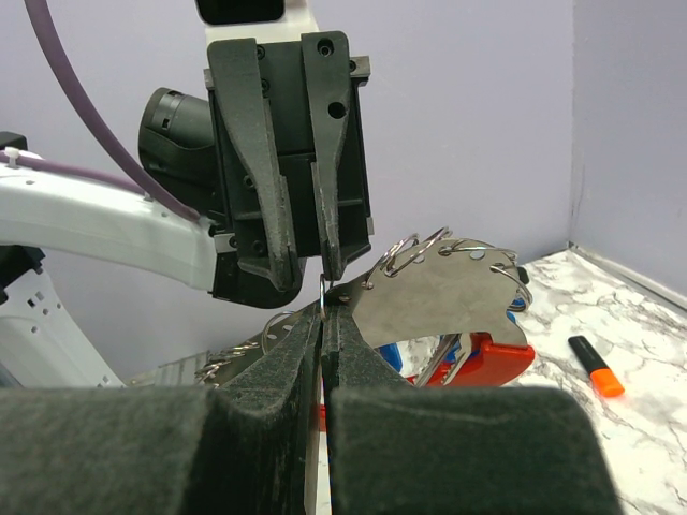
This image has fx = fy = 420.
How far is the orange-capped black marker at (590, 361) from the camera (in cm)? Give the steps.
Real size: about 10.2 cm
Edge pixels: (571, 336), (615, 395)
Apparent size = sqrt((615 - 571)^2 + (395 - 336)^2) = 74 px
Depth = focal length * real size / apparent size = 420 * 10.2 / 74 = 57.9 cm
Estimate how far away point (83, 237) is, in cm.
30.3
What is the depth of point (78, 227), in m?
0.300
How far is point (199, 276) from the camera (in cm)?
30.8
